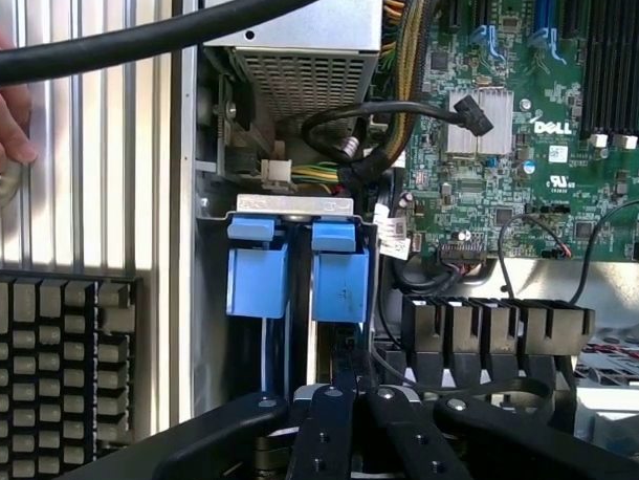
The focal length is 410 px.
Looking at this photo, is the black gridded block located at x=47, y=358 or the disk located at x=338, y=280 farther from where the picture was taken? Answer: the black gridded block
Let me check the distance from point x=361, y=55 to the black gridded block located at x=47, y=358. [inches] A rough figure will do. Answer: approx. 11 inches
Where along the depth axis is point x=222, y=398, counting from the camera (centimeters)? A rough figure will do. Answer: approx. 21 centimeters
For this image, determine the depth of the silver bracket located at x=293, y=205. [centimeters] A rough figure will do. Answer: approx. 16 centimeters
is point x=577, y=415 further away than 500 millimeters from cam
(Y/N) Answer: N
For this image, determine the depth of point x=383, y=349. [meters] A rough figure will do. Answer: approx. 0.23 meters
